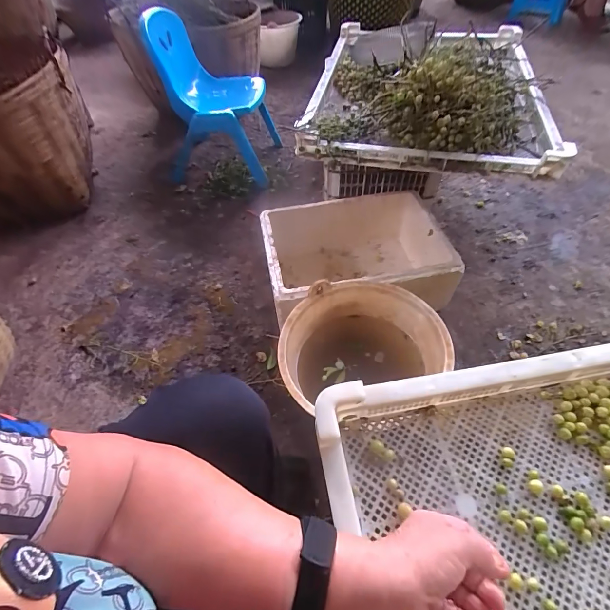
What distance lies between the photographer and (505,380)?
0.430 metres

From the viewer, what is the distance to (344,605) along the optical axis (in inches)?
9.29

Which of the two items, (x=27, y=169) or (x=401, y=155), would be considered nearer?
(x=401, y=155)

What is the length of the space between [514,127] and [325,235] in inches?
21.01

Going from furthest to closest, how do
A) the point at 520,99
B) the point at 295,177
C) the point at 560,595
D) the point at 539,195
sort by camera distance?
the point at 295,177, the point at 539,195, the point at 520,99, the point at 560,595

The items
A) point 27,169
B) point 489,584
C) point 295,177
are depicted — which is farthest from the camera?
point 295,177

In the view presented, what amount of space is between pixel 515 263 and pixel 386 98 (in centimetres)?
60.0

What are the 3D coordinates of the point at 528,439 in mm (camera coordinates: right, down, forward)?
(273, 165, 429)

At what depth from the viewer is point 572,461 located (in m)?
0.416

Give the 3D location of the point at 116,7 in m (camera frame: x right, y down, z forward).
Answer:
(-0.861, -1.362, 1.604)

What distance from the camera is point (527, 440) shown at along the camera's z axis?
0.428m

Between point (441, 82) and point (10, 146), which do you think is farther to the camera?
point (10, 146)

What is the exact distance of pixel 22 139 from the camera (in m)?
1.008

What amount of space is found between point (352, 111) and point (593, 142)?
109.2 cm

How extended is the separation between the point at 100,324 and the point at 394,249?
88.4 centimetres

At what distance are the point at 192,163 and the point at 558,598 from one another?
1723 millimetres

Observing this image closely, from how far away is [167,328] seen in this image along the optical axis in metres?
0.955

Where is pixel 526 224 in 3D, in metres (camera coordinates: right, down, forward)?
(0.722, -0.261, 1.143)

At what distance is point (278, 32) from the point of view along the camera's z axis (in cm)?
218.4

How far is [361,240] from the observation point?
1.067 m

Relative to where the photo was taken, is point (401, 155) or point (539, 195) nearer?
point (401, 155)

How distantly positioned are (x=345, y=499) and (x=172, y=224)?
1178mm

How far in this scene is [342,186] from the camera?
1.103m
